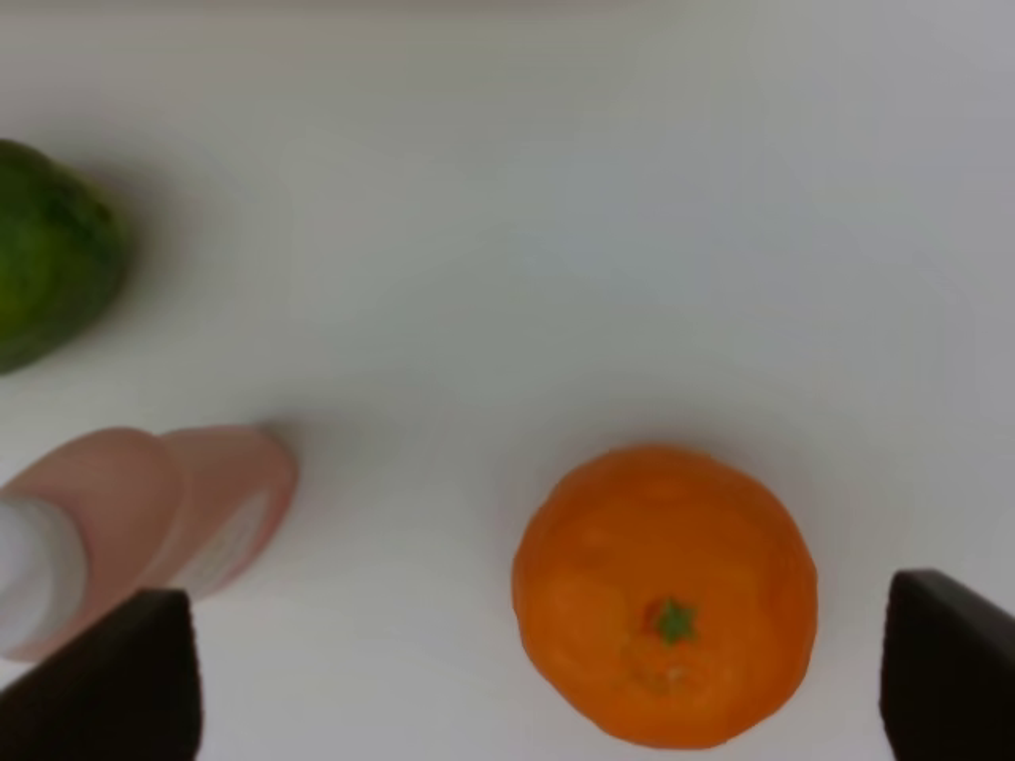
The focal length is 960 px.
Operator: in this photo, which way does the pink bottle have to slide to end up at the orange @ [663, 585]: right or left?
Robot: Right.
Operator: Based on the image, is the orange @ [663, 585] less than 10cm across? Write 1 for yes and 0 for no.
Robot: 1
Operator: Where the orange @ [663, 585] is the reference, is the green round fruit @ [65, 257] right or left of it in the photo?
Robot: Left.
